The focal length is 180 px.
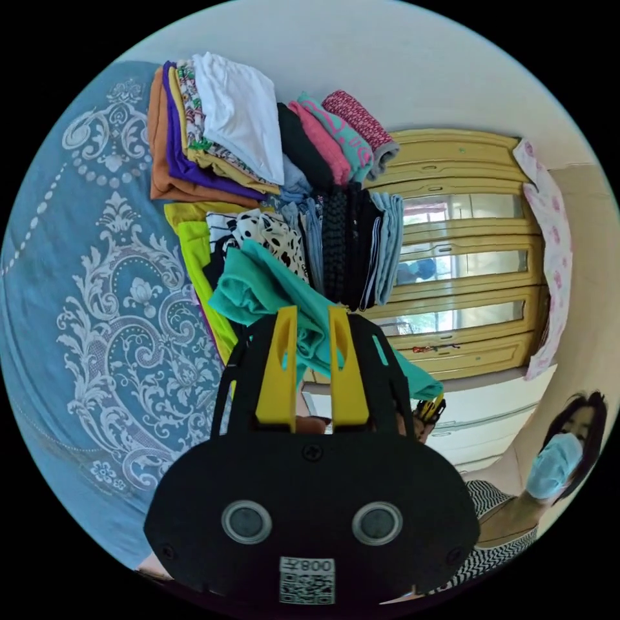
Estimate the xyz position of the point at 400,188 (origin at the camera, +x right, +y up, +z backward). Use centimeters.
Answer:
(57.0, 83.6, -93.5)

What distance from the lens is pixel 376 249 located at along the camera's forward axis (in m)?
0.665

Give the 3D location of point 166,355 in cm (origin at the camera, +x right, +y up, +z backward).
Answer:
(-26.7, -7.2, -26.5)

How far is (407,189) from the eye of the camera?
0.924 m

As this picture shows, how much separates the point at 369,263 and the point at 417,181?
823 millimetres

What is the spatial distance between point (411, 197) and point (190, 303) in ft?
4.344

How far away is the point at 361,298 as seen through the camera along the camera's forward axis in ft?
2.532

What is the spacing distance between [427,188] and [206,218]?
1285mm

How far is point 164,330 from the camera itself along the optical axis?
0.267 metres

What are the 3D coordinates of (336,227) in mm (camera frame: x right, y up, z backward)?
(93, 344, -657)

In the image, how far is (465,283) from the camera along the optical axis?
1042 mm

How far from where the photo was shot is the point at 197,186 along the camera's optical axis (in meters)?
0.272

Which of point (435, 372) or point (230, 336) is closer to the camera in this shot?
point (230, 336)

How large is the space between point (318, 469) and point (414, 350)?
1.555 metres

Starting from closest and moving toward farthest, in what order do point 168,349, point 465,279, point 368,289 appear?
point 168,349, point 368,289, point 465,279

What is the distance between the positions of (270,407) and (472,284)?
1.550m

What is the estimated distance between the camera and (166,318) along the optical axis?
0.897ft

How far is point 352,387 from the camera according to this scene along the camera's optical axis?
7.2 cm

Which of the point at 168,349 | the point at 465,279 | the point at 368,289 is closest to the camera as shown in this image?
the point at 168,349

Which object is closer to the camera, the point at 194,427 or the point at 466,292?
the point at 194,427

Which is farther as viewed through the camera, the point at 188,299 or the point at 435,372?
the point at 435,372

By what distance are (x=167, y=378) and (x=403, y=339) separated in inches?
57.88

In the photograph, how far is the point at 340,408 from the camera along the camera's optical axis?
6.5 cm
